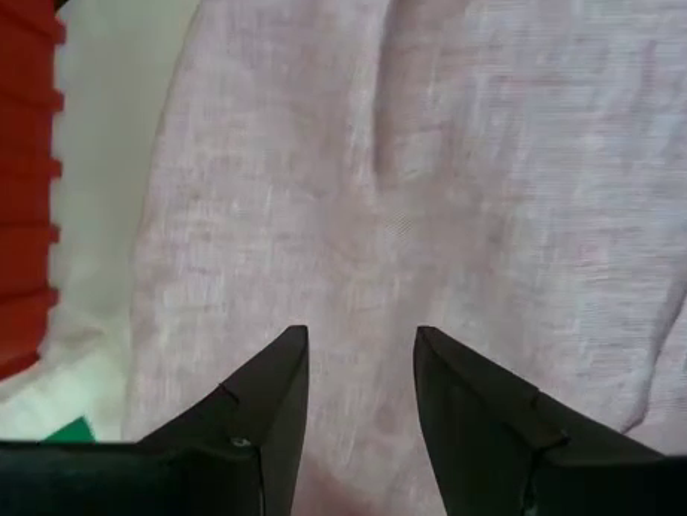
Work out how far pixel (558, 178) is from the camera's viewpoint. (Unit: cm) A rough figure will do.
About 15cm.
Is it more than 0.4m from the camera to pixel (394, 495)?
no
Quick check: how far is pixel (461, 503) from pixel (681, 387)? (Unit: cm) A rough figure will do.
Straight line: 13cm.
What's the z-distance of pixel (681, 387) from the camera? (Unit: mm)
167mm from the camera.
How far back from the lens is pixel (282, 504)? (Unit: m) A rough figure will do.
The depth is 0.08m.
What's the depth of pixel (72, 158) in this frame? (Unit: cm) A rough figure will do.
About 22cm from the camera.
